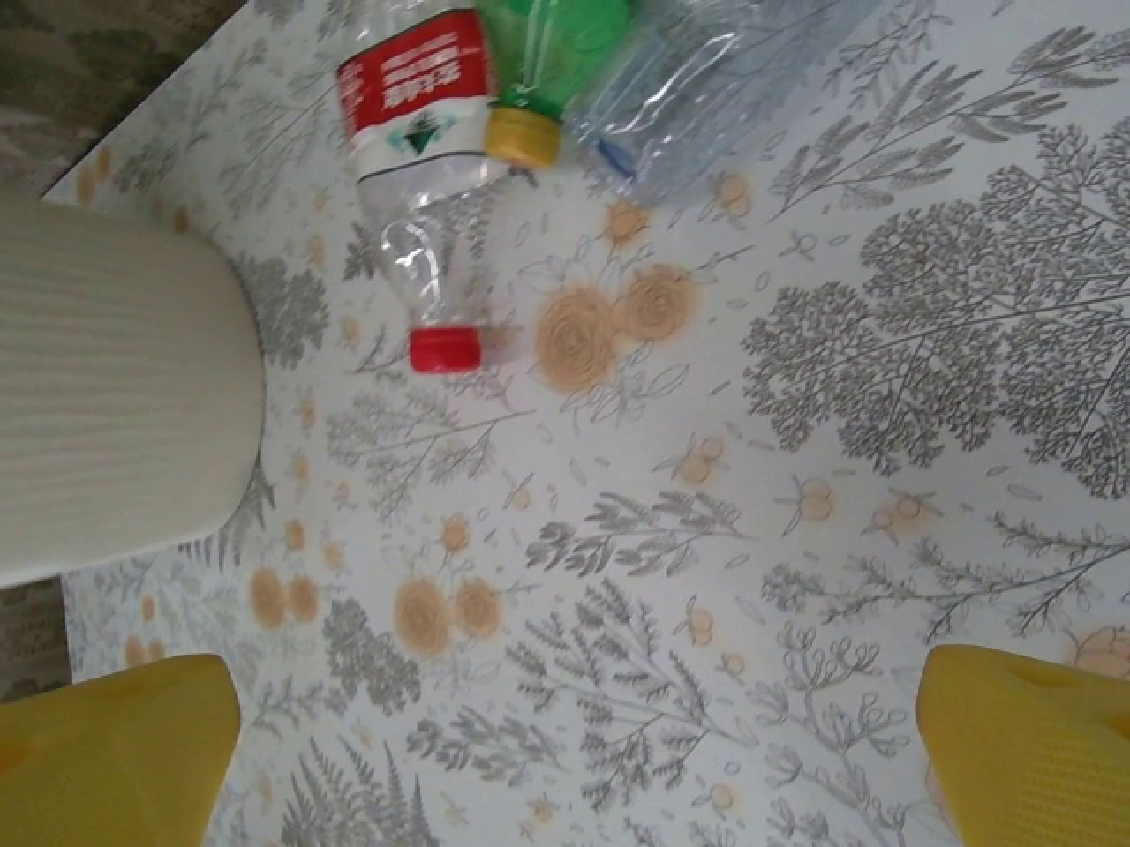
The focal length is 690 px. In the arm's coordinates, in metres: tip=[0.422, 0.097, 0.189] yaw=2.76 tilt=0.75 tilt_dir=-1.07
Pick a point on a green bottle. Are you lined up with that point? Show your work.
Green bottle: at (551, 44)
Spot straight below the gripper: (872, 527)
Offset right in the picture ~ -0.097 m
Offset up in the picture ~ 0.179 m
Picture right, in the arm's axes = (cos(yaw), sin(yaw)) = (cos(2.76), sin(2.76)) = (-0.928, 0.372)
Picture up, in the arm's axes = (-sin(yaw), cos(yaw)) = (-0.372, -0.928)
Move = offset right * picture right + offset up * picture up = -0.097 * (-0.928, 0.372) + 0.179 * (-0.372, -0.928) = (0.023, -0.202) m
New position = tip + move = (0.422, 0.097) + (0.023, -0.202) = (0.445, -0.105) m
Length of the move = sqrt(0.023**2 + (-0.202)**2) = 0.203 m
Lined up (within 0.02 m)? 0.203 >= 0.02, so no
